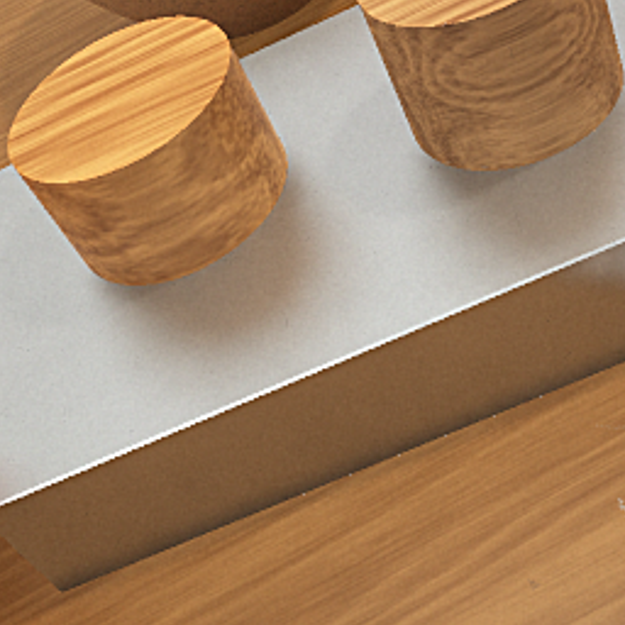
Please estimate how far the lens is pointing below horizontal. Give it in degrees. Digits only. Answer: 43
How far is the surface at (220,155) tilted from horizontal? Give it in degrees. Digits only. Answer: 90
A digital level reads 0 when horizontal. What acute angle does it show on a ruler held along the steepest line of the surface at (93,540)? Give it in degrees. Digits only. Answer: 90
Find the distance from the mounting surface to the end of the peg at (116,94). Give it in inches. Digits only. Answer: 1.3
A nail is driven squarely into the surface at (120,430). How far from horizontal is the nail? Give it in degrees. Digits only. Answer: 90
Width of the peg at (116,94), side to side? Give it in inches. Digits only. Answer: 2.2
